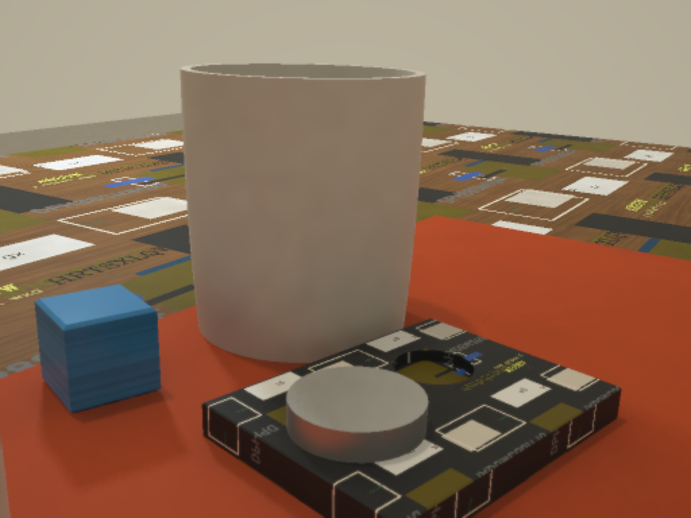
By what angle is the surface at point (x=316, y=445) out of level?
89 degrees

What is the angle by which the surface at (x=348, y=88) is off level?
90 degrees

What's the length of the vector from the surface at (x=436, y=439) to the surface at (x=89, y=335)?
12 centimeters

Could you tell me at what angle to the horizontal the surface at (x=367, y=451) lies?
90 degrees

